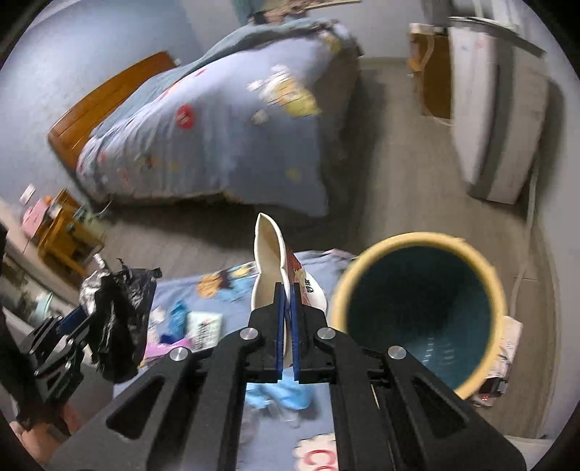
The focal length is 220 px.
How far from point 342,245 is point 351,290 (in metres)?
0.365

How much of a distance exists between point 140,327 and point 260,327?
147mm

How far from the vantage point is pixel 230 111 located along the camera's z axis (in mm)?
424

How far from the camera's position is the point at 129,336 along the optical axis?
147 millimetres

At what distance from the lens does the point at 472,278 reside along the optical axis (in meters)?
0.253

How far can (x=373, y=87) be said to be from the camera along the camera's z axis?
132.9 centimetres

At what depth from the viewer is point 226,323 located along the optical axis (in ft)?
1.153

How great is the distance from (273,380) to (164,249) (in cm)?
99.5

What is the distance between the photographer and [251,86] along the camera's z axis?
0.391 metres

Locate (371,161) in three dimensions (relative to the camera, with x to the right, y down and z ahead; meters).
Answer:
(0.342, -0.308, 0.827)

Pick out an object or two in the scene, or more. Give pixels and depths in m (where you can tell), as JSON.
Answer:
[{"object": "yellow-rimmed teal bin", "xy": [421, 308], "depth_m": 0.399}, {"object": "white cabinet", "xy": [496, 108]}, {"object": "small printed box", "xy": [204, 328], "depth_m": 0.338}, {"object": "wooden stand", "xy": [65, 232]}, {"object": "blue quilt", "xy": [217, 127], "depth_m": 0.464}, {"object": "mat", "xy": [232, 282], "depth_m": 0.392}]

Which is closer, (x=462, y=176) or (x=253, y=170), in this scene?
(x=253, y=170)

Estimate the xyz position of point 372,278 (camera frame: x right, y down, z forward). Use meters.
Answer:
(0.134, 0.064, 0.327)

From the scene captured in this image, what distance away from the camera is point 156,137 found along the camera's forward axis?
1.901 feet

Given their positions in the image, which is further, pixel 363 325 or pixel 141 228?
pixel 141 228

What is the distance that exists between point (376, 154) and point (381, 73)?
149.5cm

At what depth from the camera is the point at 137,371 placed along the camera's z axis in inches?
5.38

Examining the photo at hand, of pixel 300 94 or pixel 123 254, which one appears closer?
pixel 300 94
